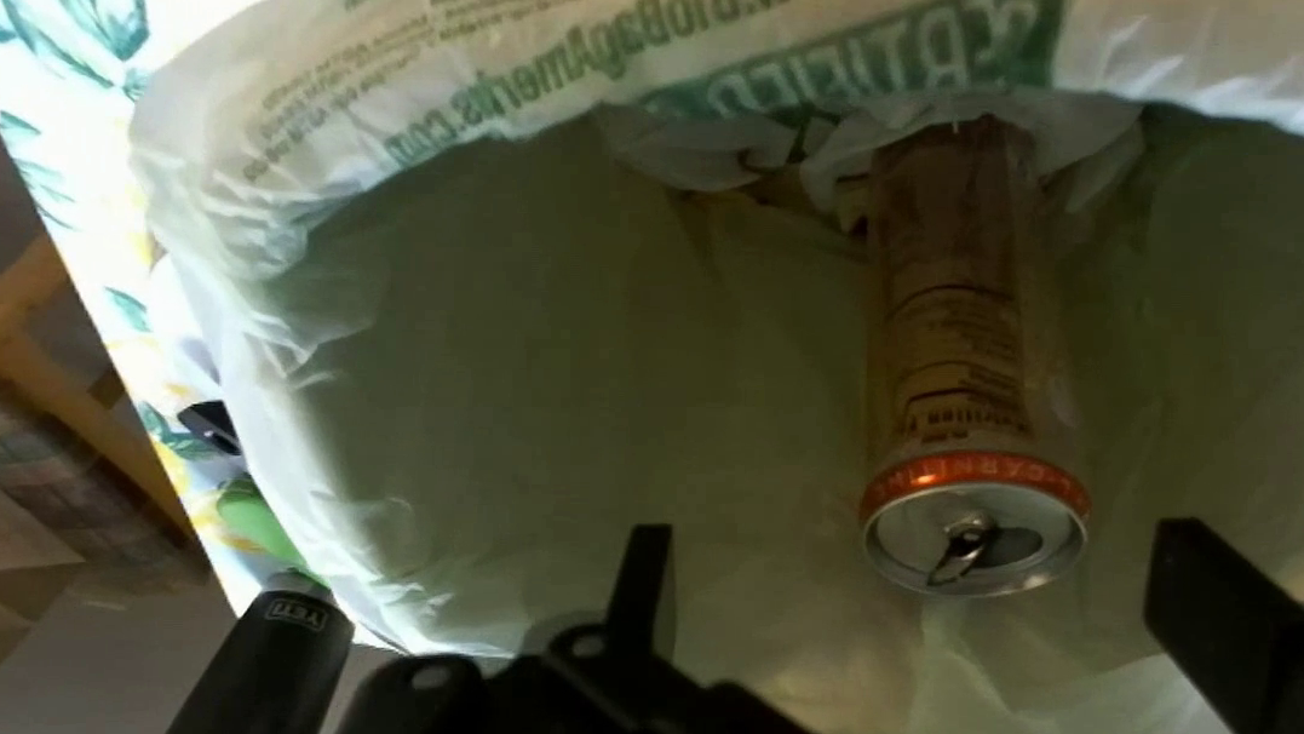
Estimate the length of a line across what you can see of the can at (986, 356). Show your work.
True size ≈ 4.9 cm
Endpoints: (870, 375), (1062, 345)
Apparent size = √((1062 − 870)² + (375 − 345)²) = 194 px
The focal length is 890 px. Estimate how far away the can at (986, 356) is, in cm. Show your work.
Depth = focal length × true size / apparent size = 890 × 4.9 / 194 = 22.5 cm
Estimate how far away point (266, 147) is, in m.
0.14
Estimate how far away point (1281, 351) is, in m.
0.23
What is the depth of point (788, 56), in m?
0.12
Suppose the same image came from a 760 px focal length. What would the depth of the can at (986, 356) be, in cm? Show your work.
Depth = focal length × true size / apparent size = 760 × 4.9 / 194 = 19.2 cm
